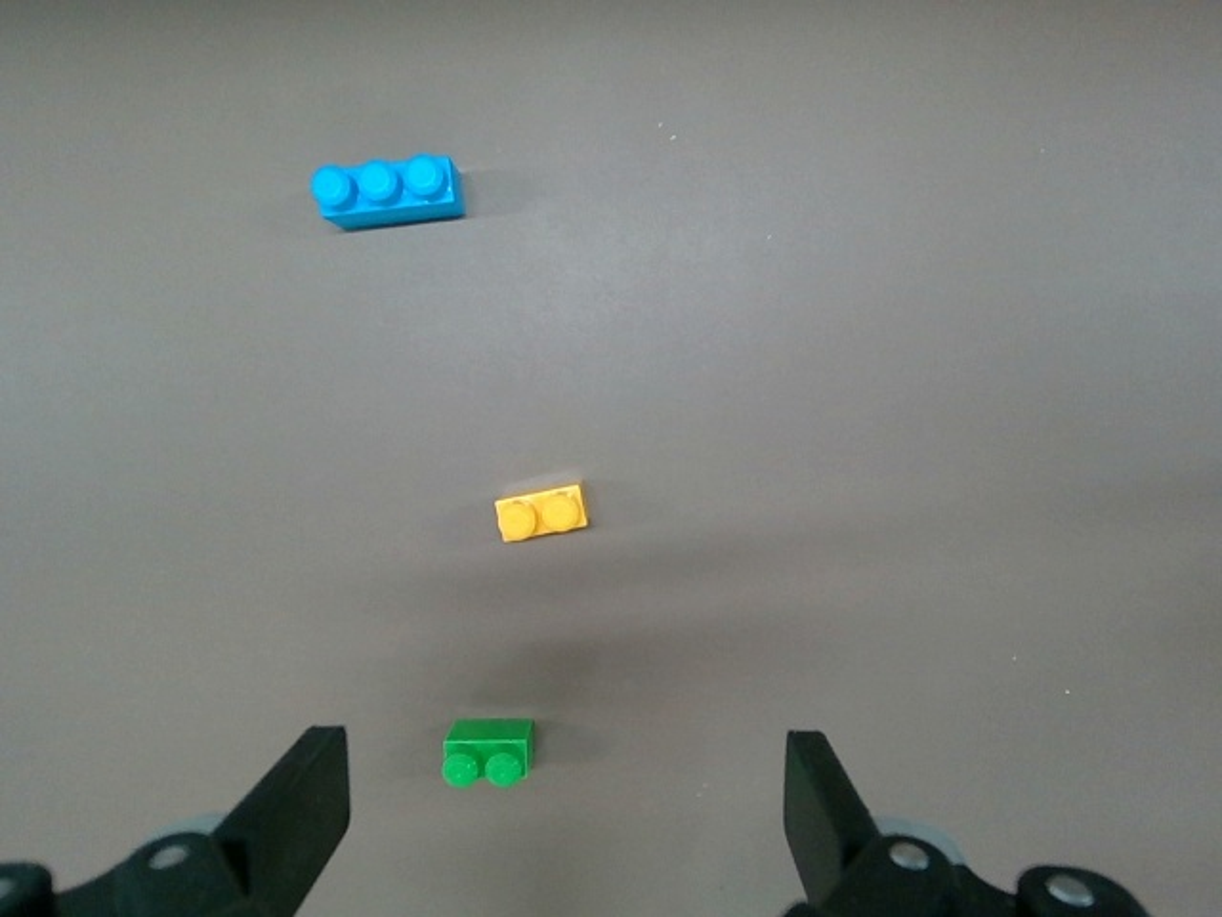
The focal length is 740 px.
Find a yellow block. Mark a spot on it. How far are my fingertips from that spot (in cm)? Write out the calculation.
Where the fingertips would meet: pixel (570, 746), depth ≈ 16.4 cm
Yellow block: pixel (554, 511), depth ≈ 53.4 cm
Ahead = object depth - fingertip depth = 53.4 - 16.4 = 37.0 cm
Right of the fingertips ≈ -3.5 cm
Down from the fingertips ≈ -3.0 cm
Distance = √(ahead² + right² + down²) = √(37.0² + (-3.5)² + (-3.0)²) = 37.3 cm
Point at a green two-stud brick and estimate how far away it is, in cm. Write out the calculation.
Pixel: (493, 749)
Opposite edges: (443, 752), (531, 752)
Size in pixels = 531 - 443 = 88 px
True size ≈ 6.6 cm
Distance = focal length × true size / size in pixels = 740 × 6.6 / 88 = 55.5 cm
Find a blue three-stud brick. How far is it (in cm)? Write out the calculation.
Pixel: (417, 190)
Opposite edges: (315, 200), (461, 183)
Size in pixels = √((461 - 315)² + (200 - 183)²) = 147 px
True size ≈ 9.9 cm
Distance = focal length × true size / size in pixels = 740 × 9.9 / 147 = 49.8 cm
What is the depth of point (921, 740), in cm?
59.9
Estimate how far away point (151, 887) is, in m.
0.10
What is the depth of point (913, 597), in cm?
58.4
